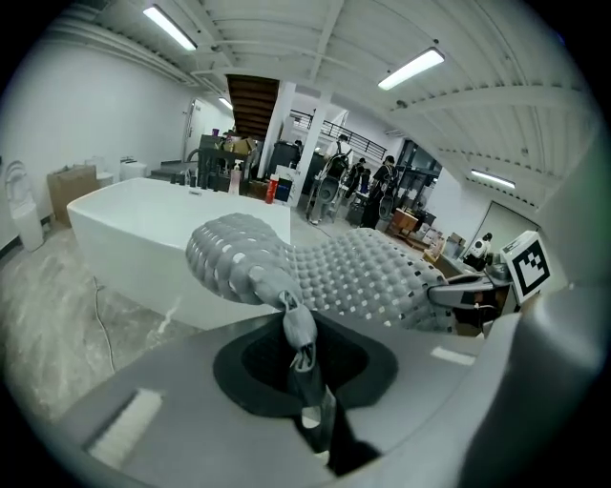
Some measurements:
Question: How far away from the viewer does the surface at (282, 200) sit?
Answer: About 278.3 cm

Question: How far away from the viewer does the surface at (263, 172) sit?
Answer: About 314.8 cm

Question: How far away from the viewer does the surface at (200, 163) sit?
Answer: About 235.7 cm

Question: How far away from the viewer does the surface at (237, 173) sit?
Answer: About 89.5 cm

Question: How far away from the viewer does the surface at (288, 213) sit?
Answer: About 96.3 cm

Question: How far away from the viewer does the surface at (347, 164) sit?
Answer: About 206.1 cm

